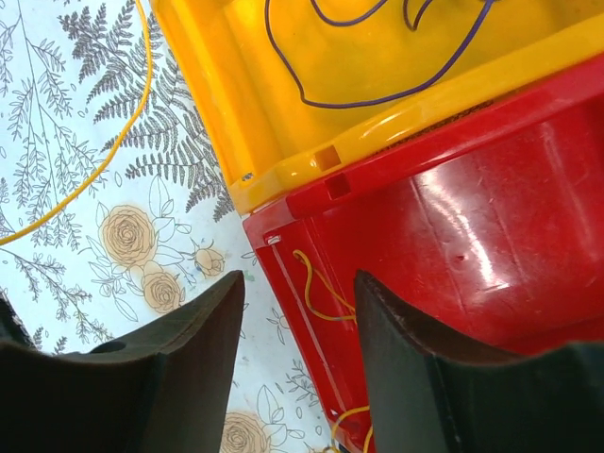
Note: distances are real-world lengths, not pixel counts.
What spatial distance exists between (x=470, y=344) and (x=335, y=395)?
10.9cm

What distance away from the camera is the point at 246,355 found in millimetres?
224

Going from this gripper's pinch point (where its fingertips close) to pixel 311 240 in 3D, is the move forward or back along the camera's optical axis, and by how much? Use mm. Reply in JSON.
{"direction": "forward", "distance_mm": 42}

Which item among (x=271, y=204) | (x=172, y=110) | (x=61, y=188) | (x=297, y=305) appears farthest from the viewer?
(x=61, y=188)

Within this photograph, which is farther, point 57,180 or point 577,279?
point 57,180

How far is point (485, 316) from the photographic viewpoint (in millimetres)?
188

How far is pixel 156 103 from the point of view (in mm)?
214

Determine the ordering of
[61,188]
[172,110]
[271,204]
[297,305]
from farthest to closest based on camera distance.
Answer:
[61,188] > [172,110] > [297,305] > [271,204]

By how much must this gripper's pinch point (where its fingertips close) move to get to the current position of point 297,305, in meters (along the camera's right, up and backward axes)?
(-0.001, -0.015, -0.020)

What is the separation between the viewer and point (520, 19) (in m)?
0.17

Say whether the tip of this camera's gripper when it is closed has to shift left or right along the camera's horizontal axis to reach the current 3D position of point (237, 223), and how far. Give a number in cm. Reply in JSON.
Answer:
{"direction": "left", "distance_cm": 3.6}

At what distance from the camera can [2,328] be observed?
27.6 cm

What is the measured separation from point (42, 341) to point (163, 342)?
0.24 metres

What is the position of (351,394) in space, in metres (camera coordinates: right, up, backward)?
(0.023, -0.076, -0.170)

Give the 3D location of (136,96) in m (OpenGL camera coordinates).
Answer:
(-0.098, 0.079, -0.217)

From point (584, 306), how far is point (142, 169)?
0.814ft

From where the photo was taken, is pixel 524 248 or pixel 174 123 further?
pixel 174 123

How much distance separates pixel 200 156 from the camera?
21.3 cm

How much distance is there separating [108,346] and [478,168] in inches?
6.79

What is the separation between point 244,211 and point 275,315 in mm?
79

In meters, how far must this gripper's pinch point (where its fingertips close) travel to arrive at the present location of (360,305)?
0.03

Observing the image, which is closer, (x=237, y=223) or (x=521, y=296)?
(x=521, y=296)

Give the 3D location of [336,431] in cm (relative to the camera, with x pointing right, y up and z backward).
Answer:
(1.6, -9.3, -17.0)

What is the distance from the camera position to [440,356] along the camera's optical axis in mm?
65

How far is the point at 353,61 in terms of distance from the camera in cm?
18.5

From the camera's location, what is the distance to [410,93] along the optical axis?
7.13 inches
